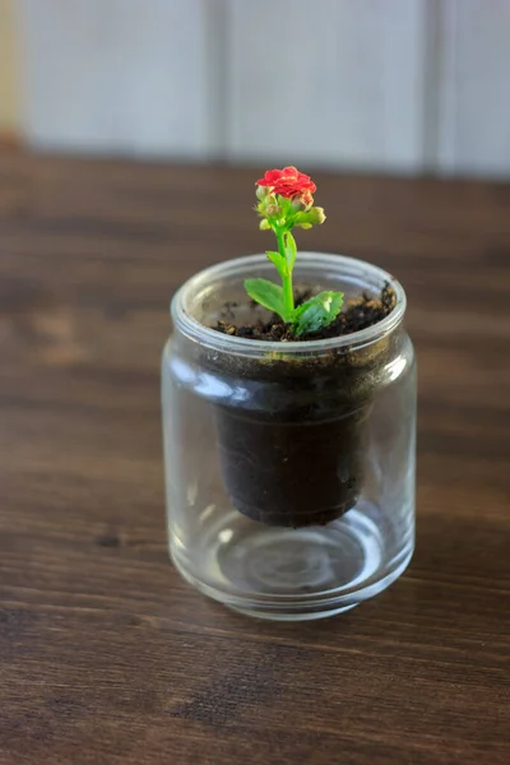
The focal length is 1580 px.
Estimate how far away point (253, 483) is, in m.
0.499
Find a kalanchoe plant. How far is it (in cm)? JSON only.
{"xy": [282, 219], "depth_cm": 46.6}
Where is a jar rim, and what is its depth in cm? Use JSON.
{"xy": [276, 346], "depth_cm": 46.5}
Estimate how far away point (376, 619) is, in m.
0.496
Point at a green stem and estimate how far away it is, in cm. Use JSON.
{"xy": [288, 277], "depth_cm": 48.1}
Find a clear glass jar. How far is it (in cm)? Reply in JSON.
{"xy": [287, 446], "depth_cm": 48.5}
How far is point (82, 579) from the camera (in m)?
0.519
